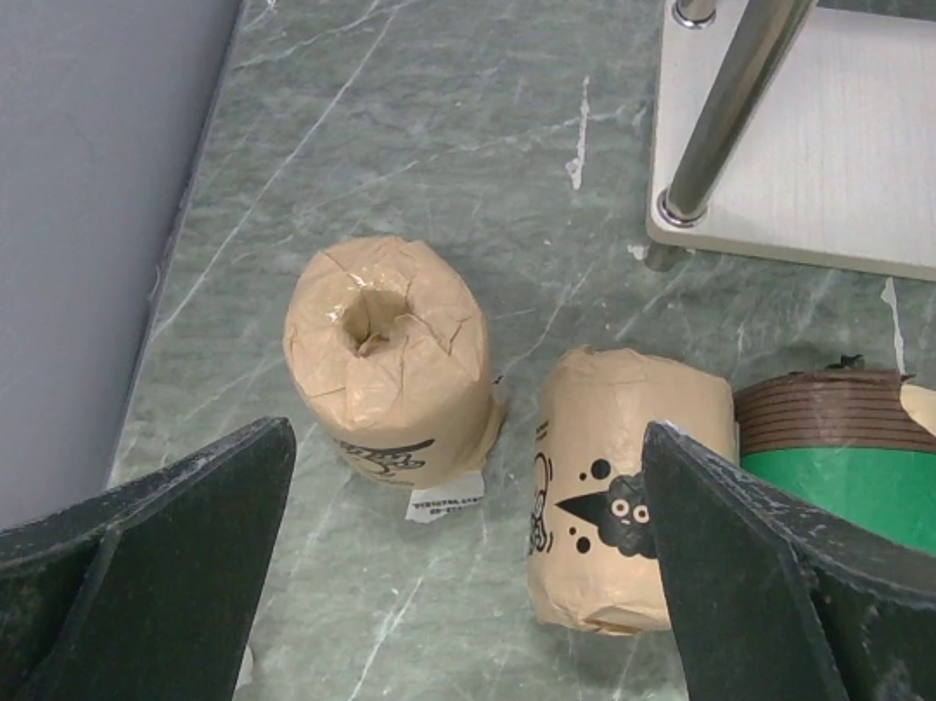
In the real world, how wide is the tan roll near (384, 336)?
1. 93 mm
2. 199 mm
1
Whats the length of the tan roll near (384, 336)
1. 150 mm
2. 230 mm
3. 97 mm
1
The green roll near (859, 443) — depth?
1. 181 mm
2. 327 mm
2
What distance separates the tan roll near (384, 336) from the camera?
1. 598 mm
2. 204 mm
3. 350 mm
3
